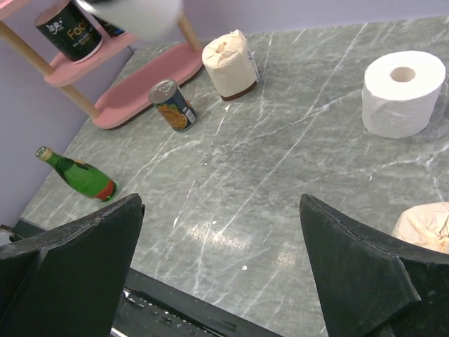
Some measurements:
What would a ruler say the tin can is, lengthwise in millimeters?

around 126 mm

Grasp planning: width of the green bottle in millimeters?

around 58 mm

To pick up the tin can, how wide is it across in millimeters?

around 66 mm

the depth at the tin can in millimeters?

around 627 mm

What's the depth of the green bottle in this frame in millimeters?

around 595 mm

